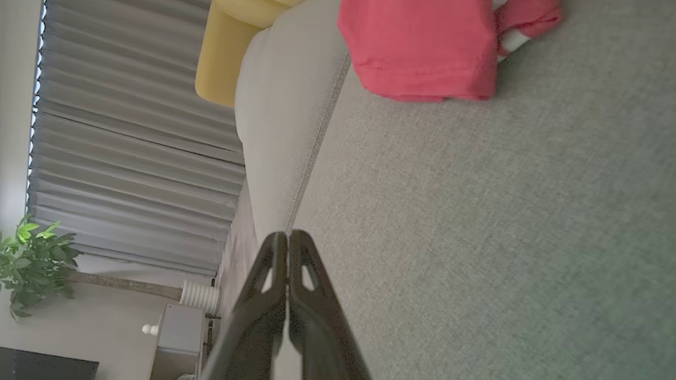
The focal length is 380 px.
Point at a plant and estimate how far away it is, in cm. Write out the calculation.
Location: (31, 263)
Edge pixels: (0, 291), (74, 238)
Span in pixels = sqrt((74 - 0)**2 + (291 - 238)**2) = 91 px
Real span ~ 74.9 cm
Depth = focal length * real span / span in pixels = 380 * 74.9 / 91 = 312.8 cm
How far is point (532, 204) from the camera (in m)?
0.143
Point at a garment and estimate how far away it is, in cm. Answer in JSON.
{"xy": [422, 7], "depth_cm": 18.1}
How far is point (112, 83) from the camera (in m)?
3.431
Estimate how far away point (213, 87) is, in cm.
278.6
